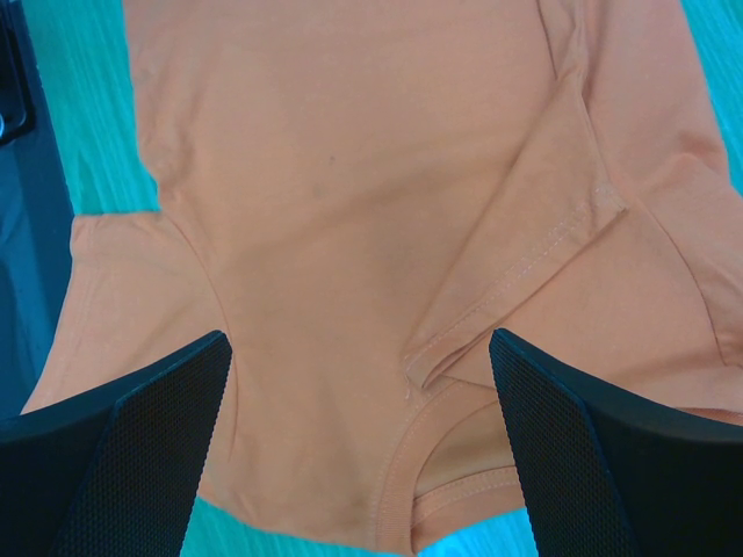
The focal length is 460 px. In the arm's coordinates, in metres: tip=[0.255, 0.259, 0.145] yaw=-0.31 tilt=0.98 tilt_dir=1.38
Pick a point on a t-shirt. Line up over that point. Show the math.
T-shirt: at (348, 174)
Where the gripper would land: (405, 334)
Offset right in the image ≈ -0.033 m
Offset up in the image ≈ 0.100 m
Image right, in the arm's axes = (cos(yaw), sin(yaw)) = (cos(-0.31), sin(-0.31)) = (0.952, -0.305)
Image up, in the arm's axes = (-sin(yaw), cos(yaw)) = (0.305, 0.952)
Move = offset right × image right + offset up × image up = -0.033 × (0.952, -0.305) + 0.100 × (0.305, 0.952) = (-0.001, 0.105) m
Goal = tip + move = (0.255, 0.259) + (-0.001, 0.105) = (0.254, 0.364) m
Length of the move = √((-0.001)² + 0.105²) = 0.105 m
Lined up already (within 0.02 m)? 0.105 ≥ 0.02, so no
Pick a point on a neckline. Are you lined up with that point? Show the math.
Neckline: at (464, 470)
Where the gripper would land: (405, 334)
Offset right in the image ≈ 0.032 m
Offset up in the image ≈ -0.077 m
Image right, in the arm's axes = (cos(yaw), sin(yaw)) = (cos(-0.31), sin(-0.31)) = (0.952, -0.305)
Image up, in the arm's axes = (-sin(yaw), cos(yaw)) = (0.305, 0.952)
Move = offset right × image right + offset up × image up = 0.032 × (0.952, -0.305) + (-0.077) × (0.305, 0.952) = (0.007, -0.083) m
Goal = tip + move = (0.255, 0.259) + (0.007, -0.083) = (0.262, 0.176) m
Length of the move = √(0.007² + (-0.083)²) = 0.083 m
Lined up (within 0.02 m)? 0.083 ≥ 0.02, so no
